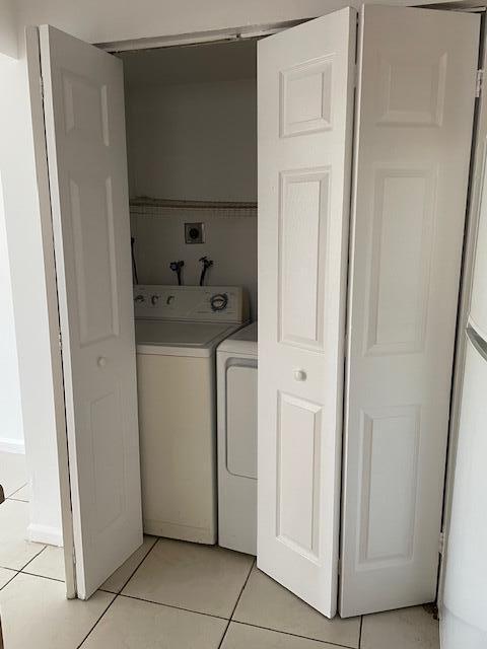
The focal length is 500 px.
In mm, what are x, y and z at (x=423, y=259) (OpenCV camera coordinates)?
(600, -218, 1669)

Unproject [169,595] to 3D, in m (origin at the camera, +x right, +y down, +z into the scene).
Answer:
(-0.30, 1.10, 2.04)

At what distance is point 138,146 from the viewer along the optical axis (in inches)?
116

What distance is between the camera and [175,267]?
2.93 m

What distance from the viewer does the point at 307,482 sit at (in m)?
1.89

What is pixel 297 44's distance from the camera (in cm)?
164

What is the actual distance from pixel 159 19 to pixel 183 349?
4.18 ft

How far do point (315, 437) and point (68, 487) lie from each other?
94 centimetres

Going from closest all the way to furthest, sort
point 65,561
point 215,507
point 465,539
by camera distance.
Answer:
point 465,539, point 65,561, point 215,507

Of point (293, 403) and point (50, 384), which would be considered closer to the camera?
point (293, 403)

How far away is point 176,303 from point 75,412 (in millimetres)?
1070

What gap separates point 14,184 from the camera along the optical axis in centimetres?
207

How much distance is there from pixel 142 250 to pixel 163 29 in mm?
1382

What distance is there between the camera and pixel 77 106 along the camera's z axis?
175 cm

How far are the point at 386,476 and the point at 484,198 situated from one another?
1.02 meters

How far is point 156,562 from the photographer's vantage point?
224cm

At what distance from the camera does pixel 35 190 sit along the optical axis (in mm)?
2041

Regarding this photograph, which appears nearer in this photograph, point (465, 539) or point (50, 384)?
point (465, 539)

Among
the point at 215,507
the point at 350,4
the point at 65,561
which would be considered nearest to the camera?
the point at 350,4

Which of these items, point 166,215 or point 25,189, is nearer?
point 25,189

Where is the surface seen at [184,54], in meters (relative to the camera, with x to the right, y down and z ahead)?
(-0.27, -1.21, 2.25)

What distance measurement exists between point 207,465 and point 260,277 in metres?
0.93

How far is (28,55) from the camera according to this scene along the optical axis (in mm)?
1606
